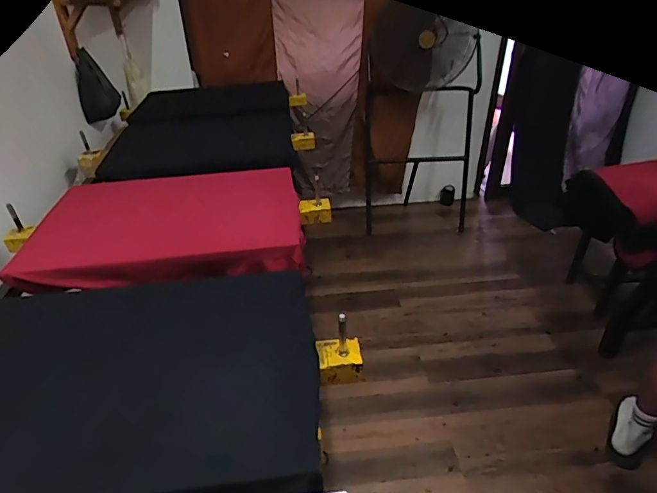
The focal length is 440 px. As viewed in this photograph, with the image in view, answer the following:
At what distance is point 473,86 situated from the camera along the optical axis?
79.42 inches

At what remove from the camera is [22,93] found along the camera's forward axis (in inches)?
60.91

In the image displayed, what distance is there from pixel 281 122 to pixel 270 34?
812mm

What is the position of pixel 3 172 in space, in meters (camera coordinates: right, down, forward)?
(-1.161, -0.265, 1.584)

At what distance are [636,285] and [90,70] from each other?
2333 millimetres

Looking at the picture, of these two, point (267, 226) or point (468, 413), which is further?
point (468, 413)

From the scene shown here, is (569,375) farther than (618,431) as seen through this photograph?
Yes

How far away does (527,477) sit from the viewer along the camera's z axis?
52.38 inches

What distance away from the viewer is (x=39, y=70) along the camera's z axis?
155.2 centimetres

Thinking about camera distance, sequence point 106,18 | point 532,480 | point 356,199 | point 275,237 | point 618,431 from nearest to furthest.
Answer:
point 275,237 < point 532,480 < point 618,431 < point 106,18 < point 356,199

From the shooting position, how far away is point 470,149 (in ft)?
7.047

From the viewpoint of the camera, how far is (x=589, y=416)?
1.561 m

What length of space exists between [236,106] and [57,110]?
730 millimetres

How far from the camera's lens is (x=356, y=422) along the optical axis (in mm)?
1541

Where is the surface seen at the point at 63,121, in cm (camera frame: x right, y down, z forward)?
(-98.4, -46.6, 164.8)

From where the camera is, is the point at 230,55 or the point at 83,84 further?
the point at 230,55

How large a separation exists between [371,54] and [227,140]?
0.810 m

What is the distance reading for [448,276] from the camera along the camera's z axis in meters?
2.210

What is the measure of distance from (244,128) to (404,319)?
3.437 feet

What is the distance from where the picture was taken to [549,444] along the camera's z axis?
1.473 metres

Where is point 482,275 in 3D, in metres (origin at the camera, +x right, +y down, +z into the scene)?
(0.764, 0.142, 2.205)

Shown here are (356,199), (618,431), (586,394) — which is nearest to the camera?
(618,431)

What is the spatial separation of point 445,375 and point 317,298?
71.2cm
